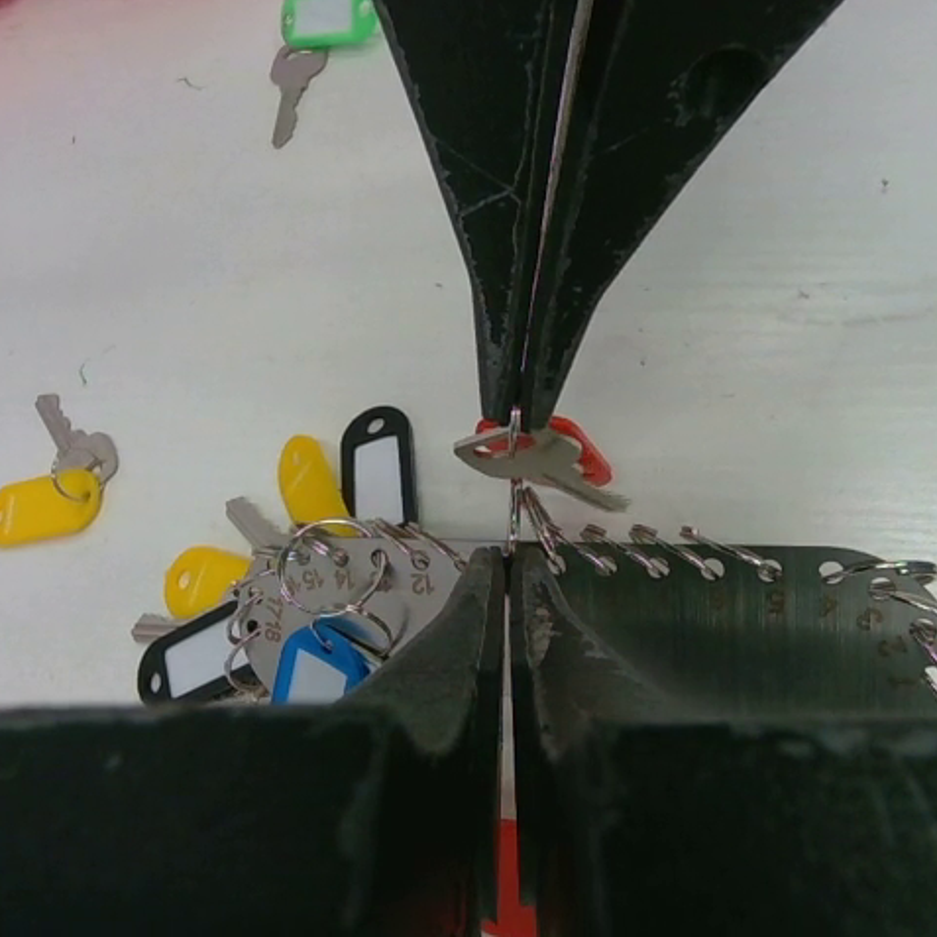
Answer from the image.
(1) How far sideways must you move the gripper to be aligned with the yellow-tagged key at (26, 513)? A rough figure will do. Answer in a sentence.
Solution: Taken left-right from the claw, the yellow-tagged key at (26, 513) is located 16 cm left.
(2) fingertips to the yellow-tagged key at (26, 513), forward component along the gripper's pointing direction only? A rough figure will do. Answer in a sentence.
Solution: Along where the gripper points, the separation between its tips and the yellow-tagged key at (26, 513) is 7 cm.
